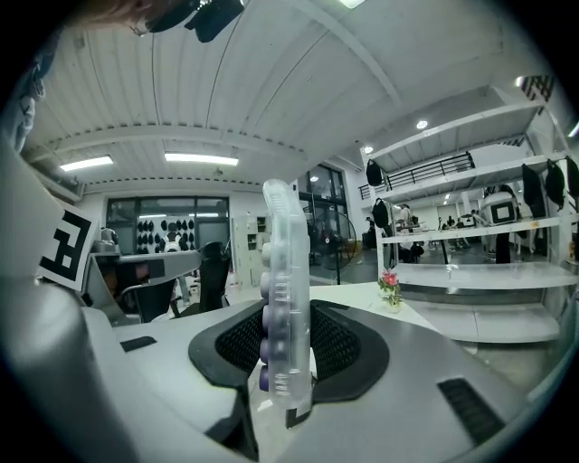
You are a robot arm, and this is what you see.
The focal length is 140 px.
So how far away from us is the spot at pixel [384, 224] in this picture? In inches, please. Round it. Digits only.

43

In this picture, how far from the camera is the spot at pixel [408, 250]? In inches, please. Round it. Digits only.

68

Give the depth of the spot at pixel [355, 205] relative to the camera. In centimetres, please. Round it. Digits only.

686

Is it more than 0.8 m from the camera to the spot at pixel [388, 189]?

Yes.

